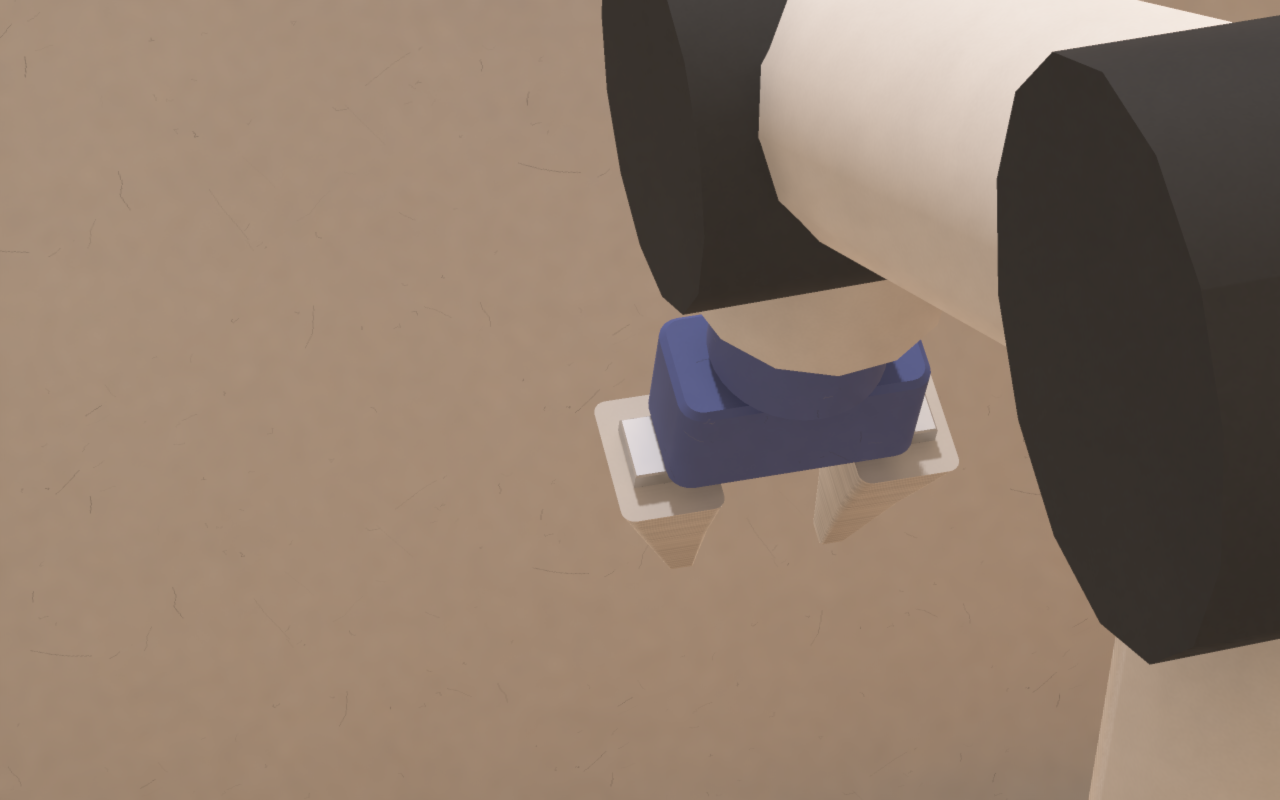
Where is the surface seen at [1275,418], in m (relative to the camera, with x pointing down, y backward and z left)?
(0.002, -0.456, -0.086)

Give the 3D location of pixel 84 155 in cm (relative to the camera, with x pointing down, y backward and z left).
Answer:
(-7.5, -103.7, 17.1)

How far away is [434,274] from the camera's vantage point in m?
1.098

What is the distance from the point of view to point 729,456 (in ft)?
2.928

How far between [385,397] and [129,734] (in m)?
0.169

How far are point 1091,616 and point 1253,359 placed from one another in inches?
32.64

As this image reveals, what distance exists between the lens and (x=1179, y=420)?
0.470 m

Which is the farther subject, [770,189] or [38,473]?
[38,473]

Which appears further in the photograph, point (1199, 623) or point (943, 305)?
point (943, 305)

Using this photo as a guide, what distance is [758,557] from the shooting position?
1214mm

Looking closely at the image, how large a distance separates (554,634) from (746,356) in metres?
0.374

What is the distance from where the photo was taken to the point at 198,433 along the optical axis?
3.665ft

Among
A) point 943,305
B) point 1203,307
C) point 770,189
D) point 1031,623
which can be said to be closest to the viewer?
point 1203,307

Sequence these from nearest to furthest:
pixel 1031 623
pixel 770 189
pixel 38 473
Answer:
1. pixel 770 189
2. pixel 38 473
3. pixel 1031 623

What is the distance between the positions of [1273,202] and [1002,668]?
0.833m

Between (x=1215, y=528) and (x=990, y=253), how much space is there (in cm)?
13.6

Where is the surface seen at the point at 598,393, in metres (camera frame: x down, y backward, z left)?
(-0.002, -1.147, 0.014)

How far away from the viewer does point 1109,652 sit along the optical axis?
129.0cm

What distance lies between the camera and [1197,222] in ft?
1.501

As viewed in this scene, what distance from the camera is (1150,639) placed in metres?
0.498

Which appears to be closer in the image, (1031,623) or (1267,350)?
(1267,350)

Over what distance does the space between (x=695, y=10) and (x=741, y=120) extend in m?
0.027

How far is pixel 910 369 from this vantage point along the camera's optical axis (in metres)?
0.887
